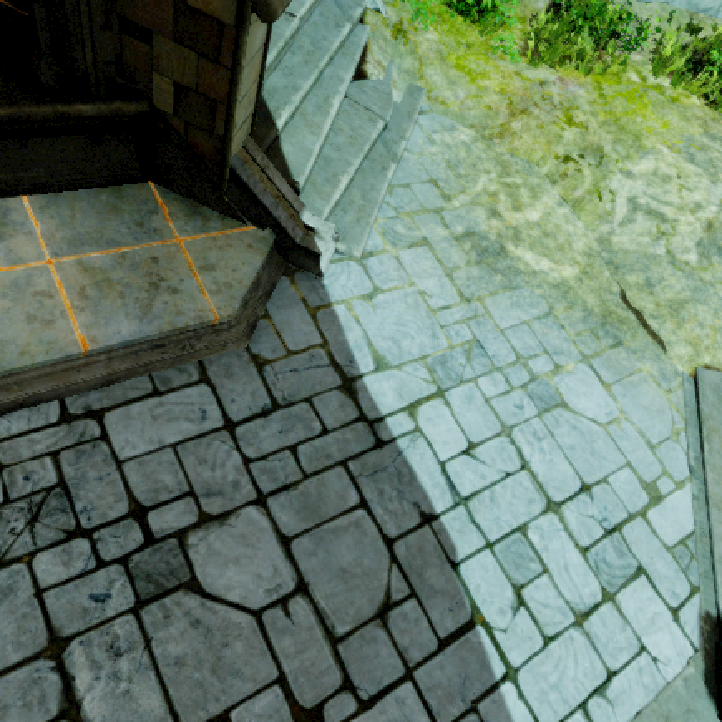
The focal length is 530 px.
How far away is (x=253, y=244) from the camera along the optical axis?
5.40 m

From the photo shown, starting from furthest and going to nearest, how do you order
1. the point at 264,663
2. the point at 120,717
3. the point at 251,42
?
the point at 251,42 > the point at 264,663 > the point at 120,717

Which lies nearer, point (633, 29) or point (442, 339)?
point (442, 339)

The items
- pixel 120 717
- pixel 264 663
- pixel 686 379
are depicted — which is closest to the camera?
pixel 120 717

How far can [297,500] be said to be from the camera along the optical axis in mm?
4493

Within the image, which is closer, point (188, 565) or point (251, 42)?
point (188, 565)

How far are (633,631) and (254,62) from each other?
614 cm

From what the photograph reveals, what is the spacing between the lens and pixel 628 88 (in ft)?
30.1

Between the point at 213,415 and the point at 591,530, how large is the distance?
12.8ft

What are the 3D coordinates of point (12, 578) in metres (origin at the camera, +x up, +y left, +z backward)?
(-1.52, 2.42, -3.56)

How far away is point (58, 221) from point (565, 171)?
23.0 feet

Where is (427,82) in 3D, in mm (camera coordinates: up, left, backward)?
(4169, -998, -8363)

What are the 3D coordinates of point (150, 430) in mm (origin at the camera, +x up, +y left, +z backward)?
(-603, 1771, -4405)

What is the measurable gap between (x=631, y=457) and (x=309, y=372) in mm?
3790

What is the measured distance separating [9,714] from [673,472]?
259 inches

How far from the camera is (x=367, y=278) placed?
239 inches

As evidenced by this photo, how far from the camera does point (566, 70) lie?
9.13m

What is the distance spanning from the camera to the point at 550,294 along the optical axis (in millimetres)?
6964

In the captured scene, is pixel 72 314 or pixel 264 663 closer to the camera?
pixel 264 663

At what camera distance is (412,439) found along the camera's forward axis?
5174 mm

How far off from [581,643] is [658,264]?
17.9 feet

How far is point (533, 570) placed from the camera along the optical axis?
4.87m

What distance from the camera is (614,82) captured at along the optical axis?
920cm
